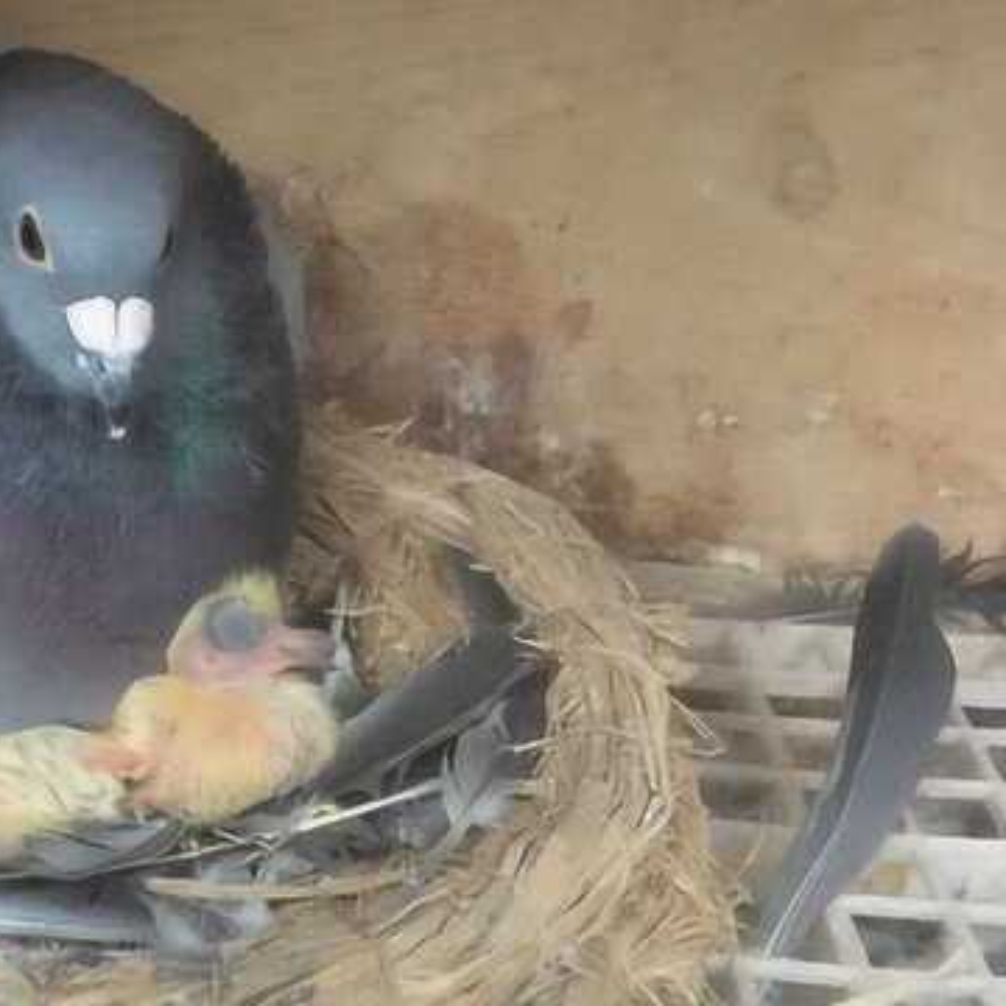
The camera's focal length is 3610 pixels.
Looking at this photo, what's the depth of the long gray feather @ (867, 739), in millimeters? Leave out the unit. Answer: 695
What's the camera's distance to pixel (568, 336), in millimeters? Leave out the unit. Answer: 787
Camera-to-pixel (437, 540) range, in millimeters? Leave out the unit. Answer: 744
How far into the scene is pixel (971, 529), counting from the camera, in millimeters? Leave out the unit. Answer: 787
Quick one: depth of pixel (965, 504), in millimeters? Leave out the unit. Answer: 786
What's the straight distance from pixel (971, 529) over to the long gray feather @ (867, 739), in millimeters? Leave out the unit. Answer: 109
